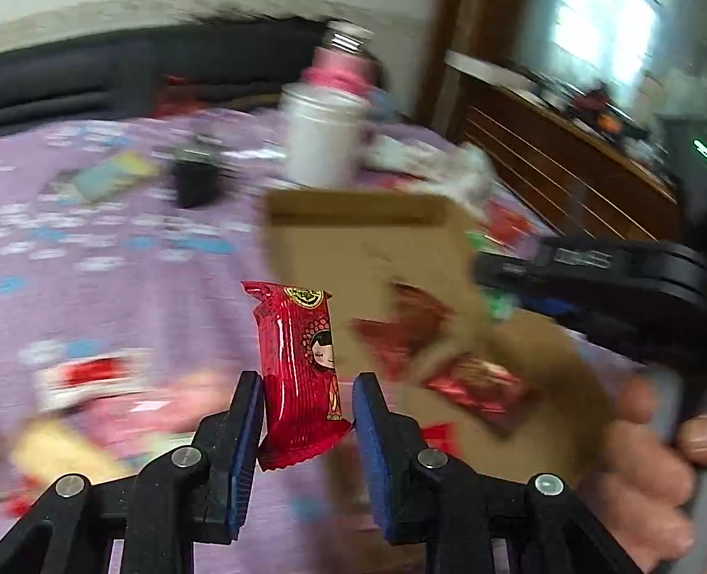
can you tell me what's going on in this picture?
a black gripper holds a shiny wrapped packet with a cartoon face near an open cardboard box, with a blurry cloth-covered surface and assorted items behind it.
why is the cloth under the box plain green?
it isn't plain green, it's purple with white and blue patterns.
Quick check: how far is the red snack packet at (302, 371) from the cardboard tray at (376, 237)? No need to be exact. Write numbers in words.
twenty-seven centimetres
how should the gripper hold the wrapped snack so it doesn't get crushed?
gently, with light pressure
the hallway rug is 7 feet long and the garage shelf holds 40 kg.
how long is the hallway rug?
the hallway rug is 7 feet long.
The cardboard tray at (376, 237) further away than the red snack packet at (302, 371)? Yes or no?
yes
